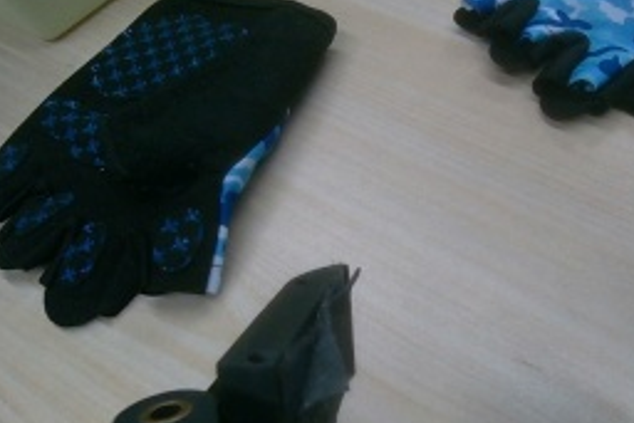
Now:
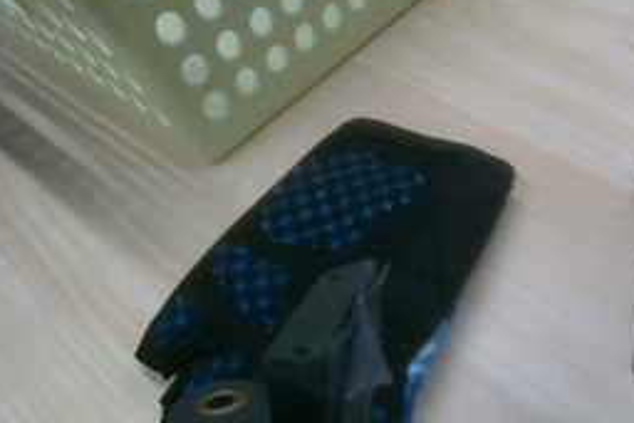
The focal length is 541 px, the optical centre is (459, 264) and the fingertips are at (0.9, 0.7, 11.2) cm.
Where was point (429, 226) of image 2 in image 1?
[247, 63]
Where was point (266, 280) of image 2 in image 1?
[95, 126]
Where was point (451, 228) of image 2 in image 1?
[270, 67]
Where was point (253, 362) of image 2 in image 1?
[87, 198]
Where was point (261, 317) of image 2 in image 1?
[93, 160]
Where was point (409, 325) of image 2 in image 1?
[223, 141]
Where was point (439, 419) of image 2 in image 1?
[260, 228]
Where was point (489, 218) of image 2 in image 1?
[309, 59]
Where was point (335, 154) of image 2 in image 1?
[165, 18]
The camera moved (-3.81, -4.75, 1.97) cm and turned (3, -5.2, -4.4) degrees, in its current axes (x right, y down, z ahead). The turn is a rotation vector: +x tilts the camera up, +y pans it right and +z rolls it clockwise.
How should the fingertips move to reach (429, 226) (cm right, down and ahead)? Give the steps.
Match in image 1: (247, 63)
Lens distortion: small
With the camera's turn undone = (247, 63) rotated by (-3, 5.2, 4.4) degrees = (319, 87)
Parallax in y = 87 − 226 = -139 px
Pixels from centre = 87 − 264 = -177 px
Depth = (focal length × move down − pixels from centre × move ahead) ÷ parallax = (541 × (-4.75) − (-177) × 1.97) ÷ (-139) = (-2569.75 − (-348.69)) ÷ (-139) = -2221.06 ÷ (-139) = 16.0 cm
Right of the camera = (x − centre x) × depth ÷ focal length = (429 − 459) × 16.0 ÷ 541 = -0.9 cm
Down from the camera = (y − centre y) × depth ÷ focal length = (226 − 264) × 16.0 ÷ 541 = -1.1 cm
From the fingertips = (right, down, depth) − fingertips = (-0.9, -1.1, 16.0) − (0.9, 0.7, 11.2) = (-1.8, -1.8, 4.8) cm
Would the fingertips close on that exact spot? no
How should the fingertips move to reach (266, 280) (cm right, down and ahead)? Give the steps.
Match in image 1: (95, 126)
Lens distortion: small
With the camera's turn undone = (95, 126) rotated by (-3, 5.2, 4.4) degrees = (176, 138)
Parallax in y = 138 − 280 = -142 px
Pixels from centre = 138 − 264 = -126 px
Depth = (focal length × move down − pixels from centre × move ahead) ÷ parallax = (541 × (-4.75) − (-126) × 1.97) ÷ (-142) = (-2569.75 − (-248.22)) ÷ (-142) = -2321.53 ÷ (-142) = 16.3 cm
Right of the camera = (x − centre x) × depth ÷ focal length = (266 − 459) × 16.3 ÷ 541 = -5.8 cm
Down from the camera = (y − centre y) × depth ÷ focal length = (280 − 264) × 16.3 ÷ 541 = 0.5 cm
From the fingertips = (right, down, depth) − fingertips = (-5.8, 0.5, 16.3) − (0.9, 0.7, 11.2) = (-6.7, -0.2, 5.1) cm
Would the fingertips close on that exact spot? no
